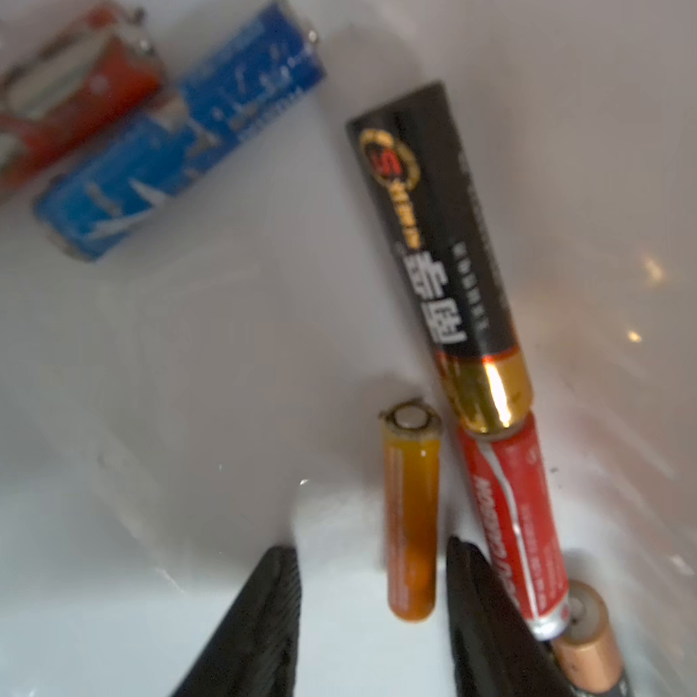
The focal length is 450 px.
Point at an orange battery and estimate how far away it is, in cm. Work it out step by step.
Pixel: (411, 512)
Edges: (410, 399), (418, 622)
Size in the image = √((418 - 410)² + (622 - 399)²) = 223 px
Actual size ≈ 4.8 cm
Depth = focal length × actual size / size in the image = 450 × 4.8 / 223 = 9.7 cm
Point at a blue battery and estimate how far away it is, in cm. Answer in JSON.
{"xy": [177, 129], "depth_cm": 5.9}
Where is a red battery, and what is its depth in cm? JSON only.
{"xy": [513, 520], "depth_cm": 8.5}
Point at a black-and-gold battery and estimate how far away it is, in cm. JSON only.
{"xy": [441, 254], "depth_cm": 6.7}
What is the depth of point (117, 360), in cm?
7.8
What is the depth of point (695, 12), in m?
0.065
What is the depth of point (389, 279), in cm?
7.7
